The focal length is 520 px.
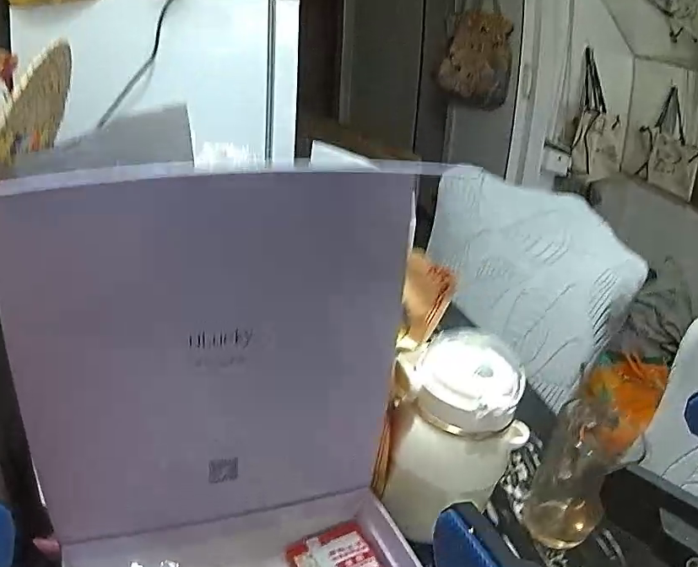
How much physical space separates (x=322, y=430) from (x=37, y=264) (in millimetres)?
198

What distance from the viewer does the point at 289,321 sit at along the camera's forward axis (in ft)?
0.92

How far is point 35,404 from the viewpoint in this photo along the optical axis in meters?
0.23

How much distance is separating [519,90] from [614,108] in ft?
1.71

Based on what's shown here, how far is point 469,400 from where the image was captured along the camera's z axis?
1.090 ft

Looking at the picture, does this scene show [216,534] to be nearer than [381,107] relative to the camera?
Yes

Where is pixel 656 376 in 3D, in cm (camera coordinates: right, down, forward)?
(102.4, 25.1, 146.2)

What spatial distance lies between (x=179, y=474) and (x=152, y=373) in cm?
7.4

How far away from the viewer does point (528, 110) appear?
1.83 metres

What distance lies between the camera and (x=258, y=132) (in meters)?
0.92

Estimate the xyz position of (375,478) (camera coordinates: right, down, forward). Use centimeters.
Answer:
(2.4, 14.4, 37.1)

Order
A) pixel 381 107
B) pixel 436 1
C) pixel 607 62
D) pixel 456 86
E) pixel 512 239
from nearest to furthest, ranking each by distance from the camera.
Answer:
1. pixel 512 239
2. pixel 607 62
3. pixel 456 86
4. pixel 436 1
5. pixel 381 107

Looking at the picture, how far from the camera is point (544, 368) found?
64.6 centimetres

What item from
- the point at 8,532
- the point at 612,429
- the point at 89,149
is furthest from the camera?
the point at 89,149

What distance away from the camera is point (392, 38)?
3.15m

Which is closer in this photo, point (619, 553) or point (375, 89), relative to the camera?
point (619, 553)

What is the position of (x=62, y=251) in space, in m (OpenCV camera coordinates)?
(-0.129, -0.018, 0.211)

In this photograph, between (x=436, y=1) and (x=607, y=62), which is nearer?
(x=607, y=62)

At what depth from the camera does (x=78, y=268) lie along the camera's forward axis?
0.714 ft

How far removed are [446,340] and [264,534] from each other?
0.19 meters

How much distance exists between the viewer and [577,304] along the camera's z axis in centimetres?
62.2

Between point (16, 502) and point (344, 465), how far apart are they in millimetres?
221

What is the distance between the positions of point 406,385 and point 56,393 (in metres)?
0.23
